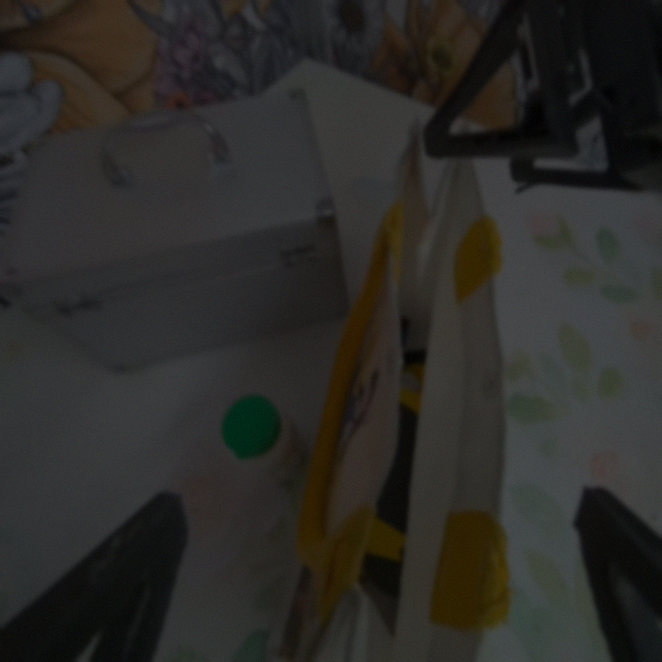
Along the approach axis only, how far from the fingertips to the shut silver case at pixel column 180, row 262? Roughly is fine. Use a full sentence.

The forward offset of the shut silver case at pixel column 180, row 262 from the gripper's fingertips along the gripper's axis is 235 mm.

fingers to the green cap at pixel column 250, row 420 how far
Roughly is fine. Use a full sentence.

Measured from the fingertips, the green cap at pixel column 250, row 420 is 225 mm away.

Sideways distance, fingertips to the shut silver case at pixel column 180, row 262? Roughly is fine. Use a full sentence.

Relative to the jaws, the side-to-side position of the shut silver case at pixel column 180, row 262 is 162 mm to the left.

